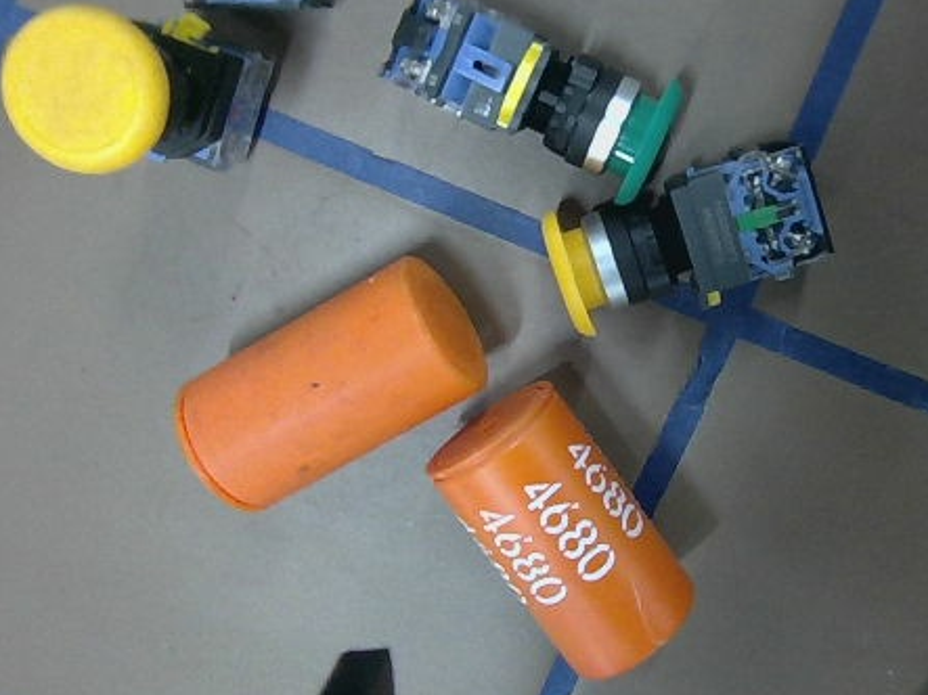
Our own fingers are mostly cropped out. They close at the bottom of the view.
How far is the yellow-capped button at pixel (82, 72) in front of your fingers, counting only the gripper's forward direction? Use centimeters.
7.1 cm
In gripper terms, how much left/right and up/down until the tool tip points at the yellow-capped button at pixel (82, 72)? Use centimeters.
left 13.2 cm; up 10.6 cm
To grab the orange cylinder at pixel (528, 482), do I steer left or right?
left
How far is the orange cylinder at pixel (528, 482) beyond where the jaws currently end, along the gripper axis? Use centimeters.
11.6 cm
